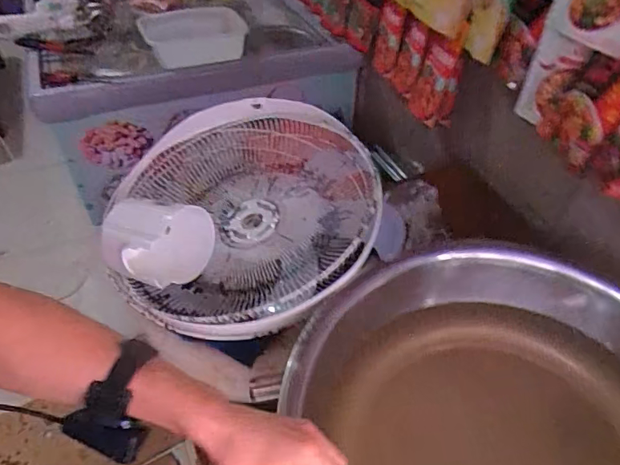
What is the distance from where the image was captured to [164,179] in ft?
2.936

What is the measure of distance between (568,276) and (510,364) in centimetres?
16.9

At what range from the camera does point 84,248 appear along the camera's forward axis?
168.1cm

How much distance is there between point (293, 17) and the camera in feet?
5.750

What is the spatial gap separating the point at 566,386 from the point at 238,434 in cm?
55.2

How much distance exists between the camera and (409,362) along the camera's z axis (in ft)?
2.491

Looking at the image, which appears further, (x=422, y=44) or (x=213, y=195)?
(x=422, y=44)

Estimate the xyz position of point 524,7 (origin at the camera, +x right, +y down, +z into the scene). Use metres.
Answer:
(0.390, -0.410, 0.835)

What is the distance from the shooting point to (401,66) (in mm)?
1280

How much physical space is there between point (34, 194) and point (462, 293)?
1.505m

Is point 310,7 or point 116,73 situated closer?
point 116,73

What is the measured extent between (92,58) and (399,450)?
4.990 ft

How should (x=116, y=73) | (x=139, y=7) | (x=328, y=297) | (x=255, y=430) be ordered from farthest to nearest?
1. (x=139, y=7)
2. (x=116, y=73)
3. (x=328, y=297)
4. (x=255, y=430)

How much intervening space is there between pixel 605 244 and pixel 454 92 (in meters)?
0.495

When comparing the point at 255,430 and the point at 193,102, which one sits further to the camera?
the point at 193,102

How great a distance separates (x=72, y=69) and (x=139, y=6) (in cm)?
46.8

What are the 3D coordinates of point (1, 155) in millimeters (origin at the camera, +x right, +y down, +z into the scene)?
(-1528, -384, 2440)

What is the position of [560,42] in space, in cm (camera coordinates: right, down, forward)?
(43.8, -33.2, 79.8)

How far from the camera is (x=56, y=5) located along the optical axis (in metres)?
1.574

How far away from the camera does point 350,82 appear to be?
1492mm

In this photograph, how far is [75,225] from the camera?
1.665 meters

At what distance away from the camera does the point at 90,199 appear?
4.952 feet

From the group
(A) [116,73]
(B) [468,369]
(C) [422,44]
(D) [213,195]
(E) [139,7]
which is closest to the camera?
(B) [468,369]
